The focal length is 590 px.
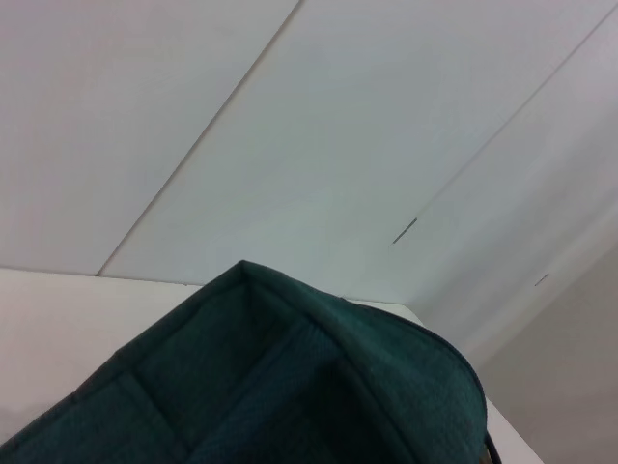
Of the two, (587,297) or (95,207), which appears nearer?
(95,207)

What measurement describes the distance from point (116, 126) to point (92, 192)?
0.056 m

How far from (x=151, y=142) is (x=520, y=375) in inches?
54.62

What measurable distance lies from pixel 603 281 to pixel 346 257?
1.050 metres

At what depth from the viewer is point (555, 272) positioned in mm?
1335

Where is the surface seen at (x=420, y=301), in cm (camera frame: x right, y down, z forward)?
(19.4, 11.0, 97.4)

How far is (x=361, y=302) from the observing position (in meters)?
0.832

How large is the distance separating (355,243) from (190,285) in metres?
0.214

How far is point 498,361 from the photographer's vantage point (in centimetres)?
156.9

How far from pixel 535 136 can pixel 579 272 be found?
86.0 centimetres

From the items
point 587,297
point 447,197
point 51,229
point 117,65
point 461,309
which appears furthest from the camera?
point 587,297

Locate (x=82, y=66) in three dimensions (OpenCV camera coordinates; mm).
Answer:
(-122, -93, 330)

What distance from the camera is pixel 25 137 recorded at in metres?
0.343

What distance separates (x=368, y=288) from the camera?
813mm

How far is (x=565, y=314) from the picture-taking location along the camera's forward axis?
1.507 m

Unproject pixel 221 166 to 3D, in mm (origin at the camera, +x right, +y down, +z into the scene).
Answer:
(-63, -52, 455)

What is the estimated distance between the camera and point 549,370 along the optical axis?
1.510 meters

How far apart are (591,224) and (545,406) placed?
541 mm

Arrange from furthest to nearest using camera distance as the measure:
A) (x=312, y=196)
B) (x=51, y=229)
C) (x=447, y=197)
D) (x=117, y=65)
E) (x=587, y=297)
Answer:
(x=587, y=297), (x=447, y=197), (x=312, y=196), (x=51, y=229), (x=117, y=65)

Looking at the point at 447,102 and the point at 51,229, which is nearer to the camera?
the point at 51,229

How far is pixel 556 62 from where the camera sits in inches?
24.63

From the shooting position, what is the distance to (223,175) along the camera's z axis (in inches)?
18.25

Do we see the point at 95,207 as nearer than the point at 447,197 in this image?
Yes
